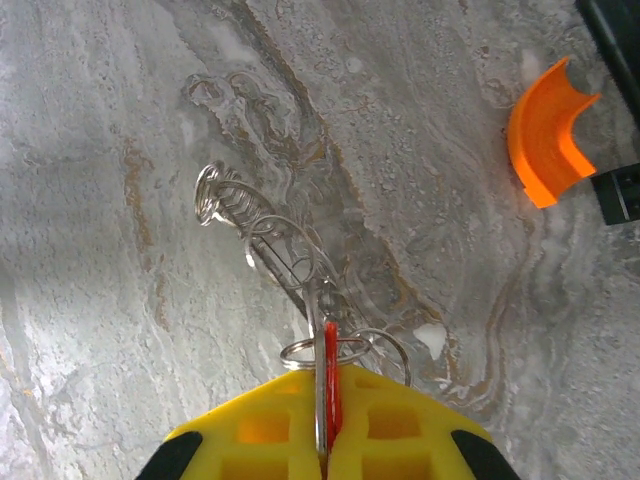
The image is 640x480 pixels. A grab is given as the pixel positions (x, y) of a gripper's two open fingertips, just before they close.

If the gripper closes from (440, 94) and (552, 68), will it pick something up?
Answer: No

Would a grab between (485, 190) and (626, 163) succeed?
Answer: No

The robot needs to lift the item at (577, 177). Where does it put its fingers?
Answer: [[489, 131], [582, 141]]

